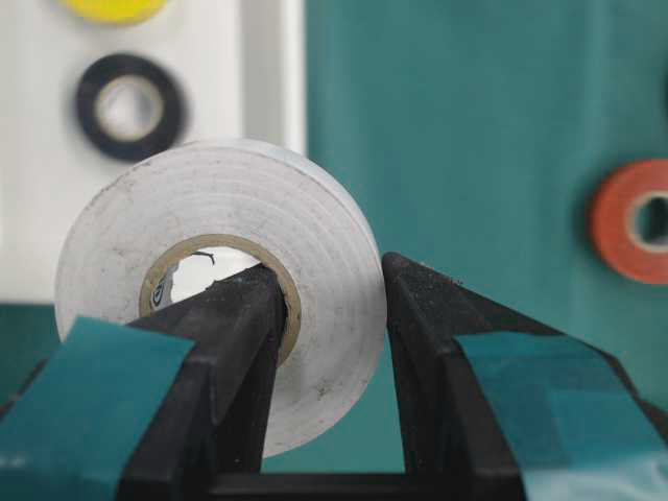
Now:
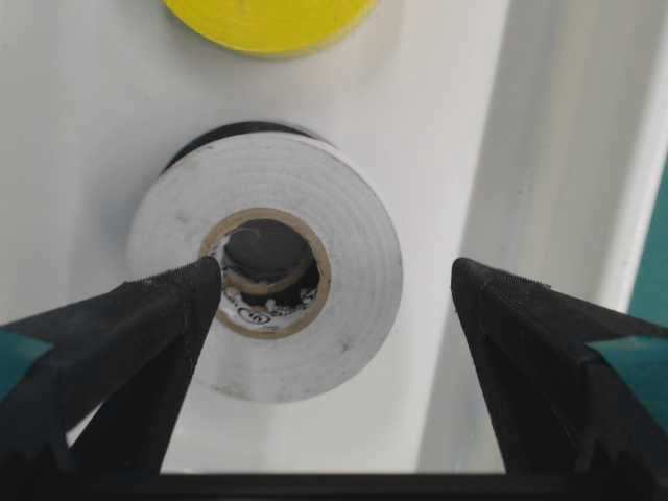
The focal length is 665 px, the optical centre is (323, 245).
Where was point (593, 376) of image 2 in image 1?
on the gripper
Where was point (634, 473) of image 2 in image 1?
on the gripper
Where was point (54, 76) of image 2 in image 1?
[21, 49]
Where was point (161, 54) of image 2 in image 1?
[74, 30]
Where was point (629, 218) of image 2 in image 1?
[293, 66]
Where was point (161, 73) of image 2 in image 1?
[75, 40]
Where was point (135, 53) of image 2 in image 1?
[61, 31]
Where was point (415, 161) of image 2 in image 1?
[211, 65]
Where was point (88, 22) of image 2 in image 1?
[35, 19]
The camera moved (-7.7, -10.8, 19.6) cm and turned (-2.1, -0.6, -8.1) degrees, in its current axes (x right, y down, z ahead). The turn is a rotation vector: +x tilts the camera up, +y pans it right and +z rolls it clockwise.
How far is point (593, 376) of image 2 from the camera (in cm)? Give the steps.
Match in image 1: it moves with the camera, so can't triangulate
Depth by eye ≈ 9.3 cm
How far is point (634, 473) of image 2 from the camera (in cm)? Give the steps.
Match in image 1: it moves with the camera, so can't triangulate
Depth by eye ≈ 8.6 cm
